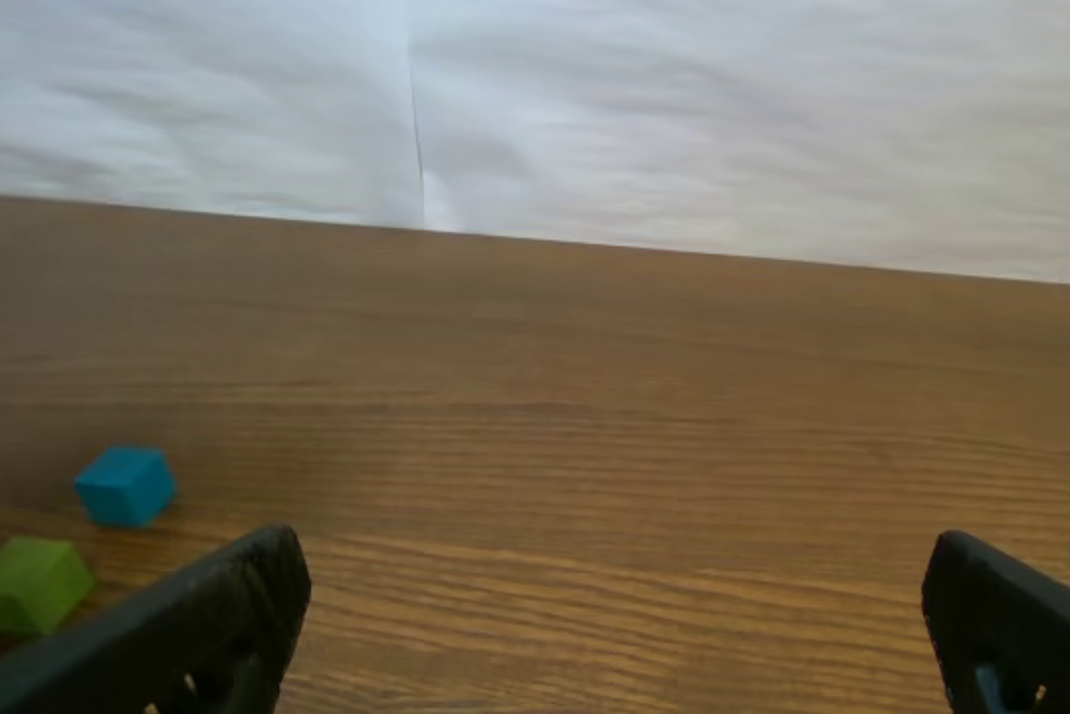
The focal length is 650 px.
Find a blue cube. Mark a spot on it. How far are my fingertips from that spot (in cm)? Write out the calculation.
Where the fingertips would meet: pixel (613, 563), depth ≈ 9.9 cm
Blue cube: pixel (125, 486), depth ≈ 30.5 cm
Forward = object depth - fingertip depth = 30.5 - 9.9 = 20.6 cm
Right of the fingertips ≈ -23.0 cm
Down from the fingertips ≈ 2.8 cm
Straight-line distance = √(forward² + right² + down²) = √(20.6² + (-23.0)² + 2.8²) = 31.0 cm
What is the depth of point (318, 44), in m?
0.563
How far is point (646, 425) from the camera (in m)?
0.402
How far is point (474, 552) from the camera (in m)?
0.311
